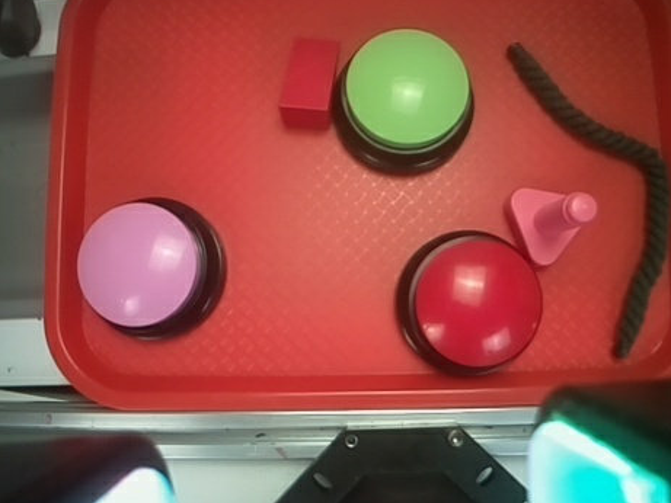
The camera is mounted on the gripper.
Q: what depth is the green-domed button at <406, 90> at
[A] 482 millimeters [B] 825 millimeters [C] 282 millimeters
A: [C] 282 millimeters
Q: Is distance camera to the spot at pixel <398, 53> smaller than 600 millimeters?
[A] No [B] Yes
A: [B] Yes
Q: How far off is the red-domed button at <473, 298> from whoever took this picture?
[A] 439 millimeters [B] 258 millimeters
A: [B] 258 millimeters
